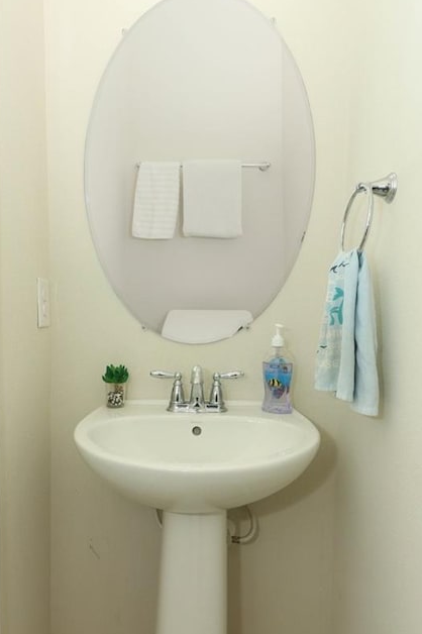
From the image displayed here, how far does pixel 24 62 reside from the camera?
1.22 m

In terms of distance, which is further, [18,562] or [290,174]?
[290,174]

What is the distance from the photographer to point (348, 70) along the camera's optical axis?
53.8 inches

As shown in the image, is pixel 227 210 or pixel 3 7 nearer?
pixel 3 7

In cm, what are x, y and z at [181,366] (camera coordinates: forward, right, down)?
(138, -8, 14)

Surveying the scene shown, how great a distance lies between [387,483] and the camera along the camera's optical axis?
1021mm

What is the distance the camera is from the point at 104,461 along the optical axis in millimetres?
977

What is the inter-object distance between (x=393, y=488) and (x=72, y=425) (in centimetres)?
84

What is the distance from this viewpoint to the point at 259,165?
1383 millimetres

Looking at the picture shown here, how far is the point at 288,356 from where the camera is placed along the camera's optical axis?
4.50ft

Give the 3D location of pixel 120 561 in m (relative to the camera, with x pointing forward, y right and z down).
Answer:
(1.40, -0.25, 0.68)

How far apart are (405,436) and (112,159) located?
3.28 ft

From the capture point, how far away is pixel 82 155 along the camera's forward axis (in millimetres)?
1384

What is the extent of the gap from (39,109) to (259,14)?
623mm

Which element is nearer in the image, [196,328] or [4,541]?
[4,541]

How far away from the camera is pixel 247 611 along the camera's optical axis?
140cm

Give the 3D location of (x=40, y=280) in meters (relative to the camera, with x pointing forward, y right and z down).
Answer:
(1.31, -0.44, -0.09)

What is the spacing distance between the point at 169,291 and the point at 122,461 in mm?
555

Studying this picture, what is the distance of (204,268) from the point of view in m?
1.39

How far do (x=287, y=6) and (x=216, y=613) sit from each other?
1495mm

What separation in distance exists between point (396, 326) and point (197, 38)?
0.94m
